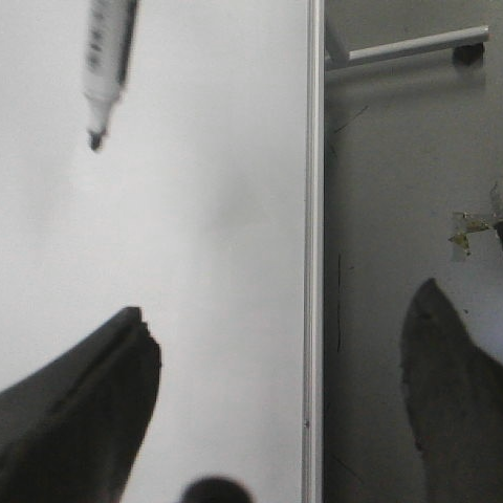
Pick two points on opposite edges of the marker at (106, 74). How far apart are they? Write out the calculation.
Actual size ~ 2.1 cm
Edges: (84, 72), (125, 76)
Size in the image = sqrt((125 - 84)**2 + (76 - 72)**2) = 41 px
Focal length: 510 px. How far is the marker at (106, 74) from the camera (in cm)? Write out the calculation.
Distance from the camera = focal length * actual size / size in the image = 510 * 2.1 / 41 = 26.1 cm
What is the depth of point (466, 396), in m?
0.087
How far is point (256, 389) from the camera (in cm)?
36.4
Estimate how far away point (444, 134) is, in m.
1.133
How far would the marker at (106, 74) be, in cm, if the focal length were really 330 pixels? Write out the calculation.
Distance from the camera = focal length * actual size / size in the image = 330 * 2.1 / 41 = 16.9 cm
